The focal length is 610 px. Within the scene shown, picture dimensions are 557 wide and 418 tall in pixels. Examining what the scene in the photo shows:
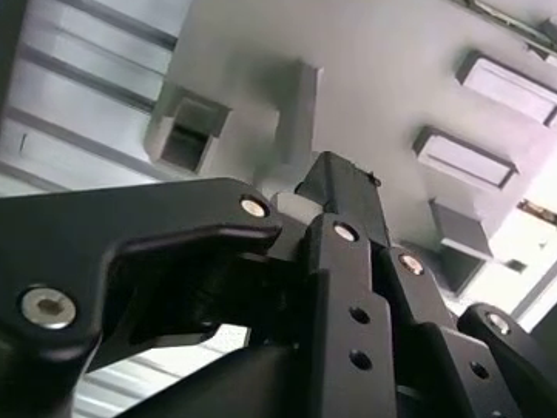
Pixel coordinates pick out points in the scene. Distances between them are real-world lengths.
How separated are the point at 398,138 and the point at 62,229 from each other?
10.98 inches

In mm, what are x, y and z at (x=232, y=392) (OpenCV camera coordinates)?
(-6, 24, 79)

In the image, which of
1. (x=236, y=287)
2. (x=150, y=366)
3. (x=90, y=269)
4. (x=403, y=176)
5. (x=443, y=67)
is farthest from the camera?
(x=150, y=366)

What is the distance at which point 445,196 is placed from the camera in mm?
363

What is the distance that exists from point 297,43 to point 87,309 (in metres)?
0.268

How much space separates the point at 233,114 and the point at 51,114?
108 mm

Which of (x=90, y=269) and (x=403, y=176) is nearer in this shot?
(x=90, y=269)

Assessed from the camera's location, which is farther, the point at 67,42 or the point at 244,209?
the point at 67,42

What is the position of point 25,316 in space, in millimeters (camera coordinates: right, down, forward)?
(-29, 12, 71)

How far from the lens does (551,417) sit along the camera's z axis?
10.4 centimetres

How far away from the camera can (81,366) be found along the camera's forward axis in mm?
73

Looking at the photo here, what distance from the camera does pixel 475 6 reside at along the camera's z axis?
30.4 cm

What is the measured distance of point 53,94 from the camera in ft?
1.161

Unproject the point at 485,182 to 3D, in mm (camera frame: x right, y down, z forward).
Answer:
(117, -15, 344)

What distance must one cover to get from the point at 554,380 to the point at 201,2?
26.5 centimetres

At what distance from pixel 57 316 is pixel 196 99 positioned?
0.281 metres

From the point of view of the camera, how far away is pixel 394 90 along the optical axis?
33.1 cm

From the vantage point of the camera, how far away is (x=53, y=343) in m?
0.070

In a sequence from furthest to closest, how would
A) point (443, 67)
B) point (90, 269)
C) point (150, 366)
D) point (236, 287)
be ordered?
point (150, 366) → point (443, 67) → point (236, 287) → point (90, 269)

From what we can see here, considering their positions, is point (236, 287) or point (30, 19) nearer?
point (236, 287)

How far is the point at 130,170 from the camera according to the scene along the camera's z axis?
0.377 m

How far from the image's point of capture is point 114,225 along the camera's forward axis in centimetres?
9.3
